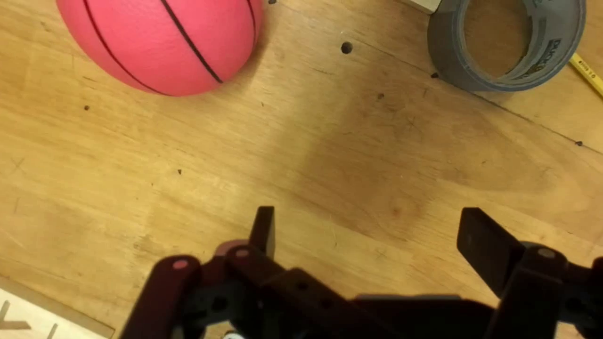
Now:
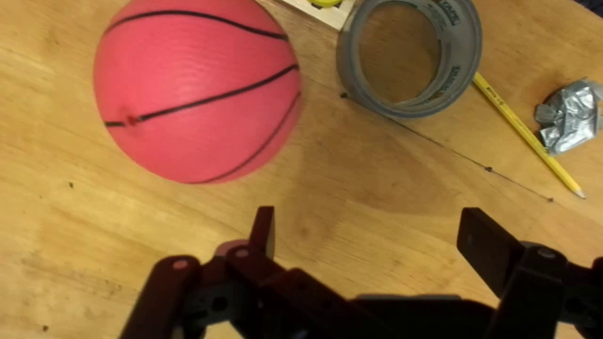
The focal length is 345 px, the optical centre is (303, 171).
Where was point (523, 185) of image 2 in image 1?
out of view
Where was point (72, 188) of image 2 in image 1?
[180, 174]
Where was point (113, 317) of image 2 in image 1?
hidden
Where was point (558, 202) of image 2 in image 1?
out of view
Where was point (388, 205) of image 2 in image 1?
[477, 182]
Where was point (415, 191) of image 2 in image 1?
[505, 167]
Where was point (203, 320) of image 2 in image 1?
on the gripper
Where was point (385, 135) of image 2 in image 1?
[475, 113]
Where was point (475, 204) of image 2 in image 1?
[565, 179]
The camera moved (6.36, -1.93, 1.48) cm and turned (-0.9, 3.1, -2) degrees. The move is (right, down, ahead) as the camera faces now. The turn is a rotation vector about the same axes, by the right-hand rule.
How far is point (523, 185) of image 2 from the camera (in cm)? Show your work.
Match in image 1: out of view, so can't triangulate
Depth ≈ 30.1 cm
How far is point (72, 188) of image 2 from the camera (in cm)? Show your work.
Match in image 1: (180, 174)
Lens distortion: small
With the camera's turn undone = (180, 174) rotated by (0.9, -3.1, 2) degrees = (159, 164)
Parallax in x = 159 - 72 = 87 px
Pixels from centre = 159 - 303 = -144 px
Depth = (focal length · move right - pixels from centre · move ahead) / parallax = (345 · 6.36 - (-144) · 1.48) / 87 = (2194.2 - (-213.12)) / 87 = 2407.32 / 87 = 27.7 cm
